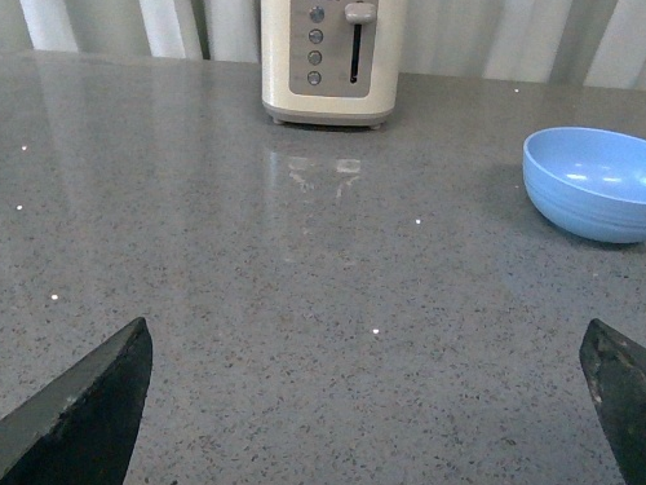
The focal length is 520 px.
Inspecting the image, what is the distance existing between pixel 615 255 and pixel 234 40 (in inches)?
23.59

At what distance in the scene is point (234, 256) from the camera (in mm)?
372

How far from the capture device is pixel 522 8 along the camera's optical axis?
2.319ft

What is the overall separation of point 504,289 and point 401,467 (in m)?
0.161

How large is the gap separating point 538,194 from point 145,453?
0.330 m

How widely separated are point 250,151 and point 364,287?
0.767 feet

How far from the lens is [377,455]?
247mm

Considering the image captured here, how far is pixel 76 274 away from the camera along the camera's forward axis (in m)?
0.346

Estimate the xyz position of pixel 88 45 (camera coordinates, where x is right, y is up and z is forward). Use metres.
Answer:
(-0.369, 0.309, 0.791)

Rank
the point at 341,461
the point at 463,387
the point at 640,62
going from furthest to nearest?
the point at 640,62 > the point at 463,387 > the point at 341,461

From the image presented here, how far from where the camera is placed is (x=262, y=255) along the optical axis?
376mm

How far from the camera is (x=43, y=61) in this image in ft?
2.483

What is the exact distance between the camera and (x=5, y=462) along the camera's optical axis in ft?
0.207

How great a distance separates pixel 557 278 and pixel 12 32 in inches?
33.69

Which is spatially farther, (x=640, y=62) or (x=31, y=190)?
(x=640, y=62)

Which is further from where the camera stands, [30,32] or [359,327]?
[30,32]

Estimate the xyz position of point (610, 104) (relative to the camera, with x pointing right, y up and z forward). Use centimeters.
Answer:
(40.0, 19.3, 71.5)

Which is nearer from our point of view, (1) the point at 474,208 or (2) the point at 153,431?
(2) the point at 153,431

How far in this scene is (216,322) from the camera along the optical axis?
0.315 meters

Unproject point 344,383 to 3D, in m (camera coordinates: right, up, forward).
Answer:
(0.011, -0.076, 0.282)

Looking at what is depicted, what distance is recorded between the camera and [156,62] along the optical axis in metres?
0.770

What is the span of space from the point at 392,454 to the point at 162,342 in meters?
0.143

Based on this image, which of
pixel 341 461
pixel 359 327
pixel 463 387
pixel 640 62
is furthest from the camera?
pixel 640 62
